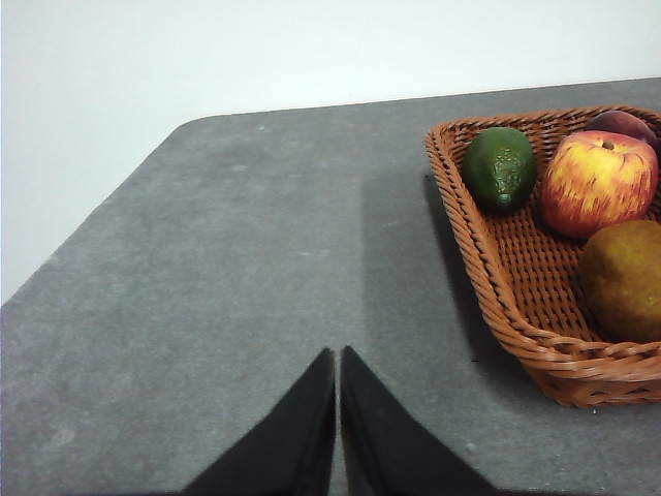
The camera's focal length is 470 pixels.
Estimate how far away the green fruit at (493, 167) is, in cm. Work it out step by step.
Physical span: about 5.5 cm
Edges: (462, 162), (535, 174)
Span in the image = sqrt((535 - 462)^2 + (174 - 162)^2) = 74 px
Distance = focal length * physical span / span in the image = 470 * 5.5 / 74 = 34.9 cm
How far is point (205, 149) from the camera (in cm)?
60.9
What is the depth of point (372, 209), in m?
0.426
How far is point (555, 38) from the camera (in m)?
0.657
